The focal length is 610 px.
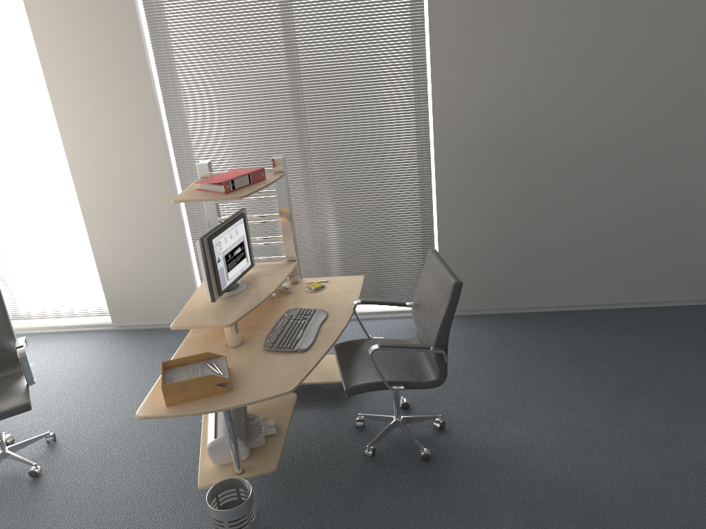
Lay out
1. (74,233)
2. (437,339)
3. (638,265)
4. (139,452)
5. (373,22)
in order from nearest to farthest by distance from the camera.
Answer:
(437,339) < (139,452) < (373,22) < (638,265) < (74,233)

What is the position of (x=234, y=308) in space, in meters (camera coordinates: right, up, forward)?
(-0.66, -0.24, 3.37)

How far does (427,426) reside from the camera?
3669 millimetres

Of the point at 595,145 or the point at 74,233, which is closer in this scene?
the point at 595,145

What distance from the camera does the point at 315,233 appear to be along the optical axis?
485 cm

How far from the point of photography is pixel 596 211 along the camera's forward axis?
14.9 ft

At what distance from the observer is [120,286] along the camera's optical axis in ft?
16.7

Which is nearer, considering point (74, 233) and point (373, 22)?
point (373, 22)

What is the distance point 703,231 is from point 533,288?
4.19ft

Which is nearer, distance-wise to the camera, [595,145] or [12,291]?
[595,145]

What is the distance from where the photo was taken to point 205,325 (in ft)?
10.5

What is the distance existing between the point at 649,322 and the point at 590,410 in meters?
1.26

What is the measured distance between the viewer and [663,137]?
4.28 m

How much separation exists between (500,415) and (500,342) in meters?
0.86

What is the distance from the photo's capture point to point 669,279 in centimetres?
469

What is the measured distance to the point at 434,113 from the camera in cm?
435

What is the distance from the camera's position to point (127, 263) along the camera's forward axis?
5.01 m

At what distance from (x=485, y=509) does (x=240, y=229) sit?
2.02 meters

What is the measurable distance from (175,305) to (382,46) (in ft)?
8.75

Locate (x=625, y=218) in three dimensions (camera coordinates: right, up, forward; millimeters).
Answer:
(2021, 345, 4531)

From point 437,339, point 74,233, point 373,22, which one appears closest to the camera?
point 437,339

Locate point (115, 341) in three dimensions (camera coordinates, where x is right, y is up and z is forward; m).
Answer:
(-1.97, -0.64, 5.06)

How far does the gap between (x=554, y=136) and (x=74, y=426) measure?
3.82 meters
